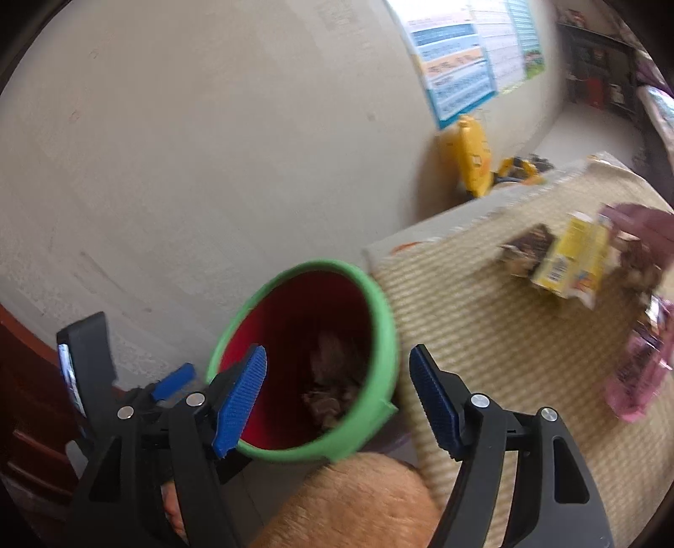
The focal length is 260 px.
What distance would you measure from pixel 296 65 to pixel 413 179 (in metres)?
0.400

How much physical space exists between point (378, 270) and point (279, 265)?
0.277 m

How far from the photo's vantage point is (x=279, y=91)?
33.9cm

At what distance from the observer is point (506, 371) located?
0.609ft

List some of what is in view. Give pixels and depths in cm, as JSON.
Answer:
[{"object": "desk", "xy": [485, 329], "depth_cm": 21.8}]

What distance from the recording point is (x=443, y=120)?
0.551 m

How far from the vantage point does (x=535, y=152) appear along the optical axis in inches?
35.18

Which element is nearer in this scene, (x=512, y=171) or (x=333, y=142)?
(x=333, y=142)

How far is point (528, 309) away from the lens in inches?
8.06

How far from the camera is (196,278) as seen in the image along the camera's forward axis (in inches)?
17.38

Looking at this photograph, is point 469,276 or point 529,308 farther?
point 469,276

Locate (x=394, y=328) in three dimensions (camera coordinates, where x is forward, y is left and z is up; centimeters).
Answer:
(23.4, -5.2, -4.1)

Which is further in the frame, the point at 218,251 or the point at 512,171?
the point at 512,171

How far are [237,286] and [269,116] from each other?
33.2 centimetres

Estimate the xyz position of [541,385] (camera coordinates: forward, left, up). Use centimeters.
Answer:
(16.1, -17.9, -8.9)

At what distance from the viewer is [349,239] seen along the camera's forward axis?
59.5 centimetres

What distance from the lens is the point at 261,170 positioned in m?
0.406

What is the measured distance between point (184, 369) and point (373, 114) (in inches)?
21.58
